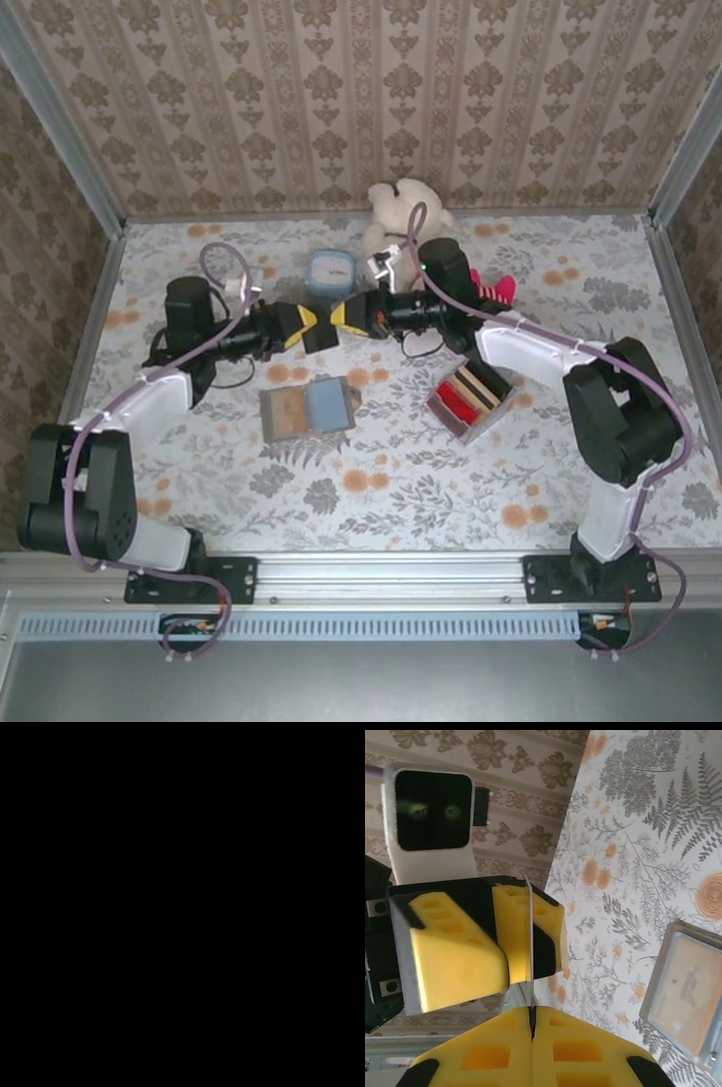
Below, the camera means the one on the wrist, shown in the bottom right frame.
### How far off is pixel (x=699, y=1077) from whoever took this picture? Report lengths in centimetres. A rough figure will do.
Looks like 26 cm.

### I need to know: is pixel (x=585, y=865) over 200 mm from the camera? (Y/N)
Y

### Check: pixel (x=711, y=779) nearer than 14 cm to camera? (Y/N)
N

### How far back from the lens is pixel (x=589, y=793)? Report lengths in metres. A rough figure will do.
Pixel (x=589, y=793) sits about 0.49 m away.

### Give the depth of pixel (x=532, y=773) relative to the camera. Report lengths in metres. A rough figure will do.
Roughly 0.58 m from the viewpoint.

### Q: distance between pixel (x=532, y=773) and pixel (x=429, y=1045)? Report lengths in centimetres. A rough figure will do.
About 65 cm, straight-line.

